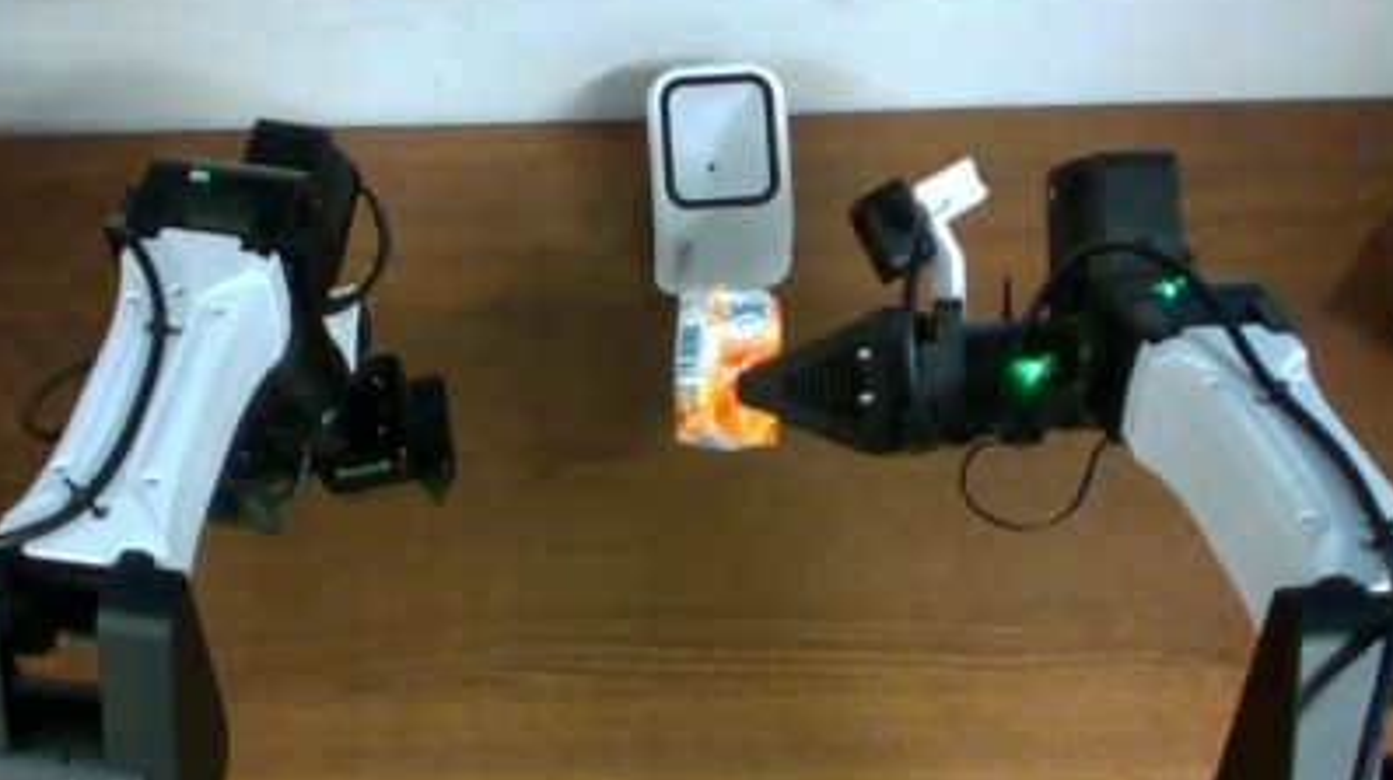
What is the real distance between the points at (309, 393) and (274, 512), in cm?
15.7
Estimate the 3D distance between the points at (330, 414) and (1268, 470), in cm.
44.5
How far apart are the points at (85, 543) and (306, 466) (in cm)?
27.9
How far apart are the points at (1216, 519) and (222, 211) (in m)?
0.425
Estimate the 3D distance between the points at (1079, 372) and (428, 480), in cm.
34.3
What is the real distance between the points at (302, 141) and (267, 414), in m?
0.134
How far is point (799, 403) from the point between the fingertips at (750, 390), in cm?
2.6
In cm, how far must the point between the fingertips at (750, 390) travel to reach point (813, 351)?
3.6
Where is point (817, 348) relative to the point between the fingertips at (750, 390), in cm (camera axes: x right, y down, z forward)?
3.1, -1.9, -1.3
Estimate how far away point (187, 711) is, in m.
0.579
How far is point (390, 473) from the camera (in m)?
0.849
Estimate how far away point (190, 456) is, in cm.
61.4
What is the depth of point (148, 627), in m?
0.549
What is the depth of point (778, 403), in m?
0.782
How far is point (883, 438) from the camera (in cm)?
76.6
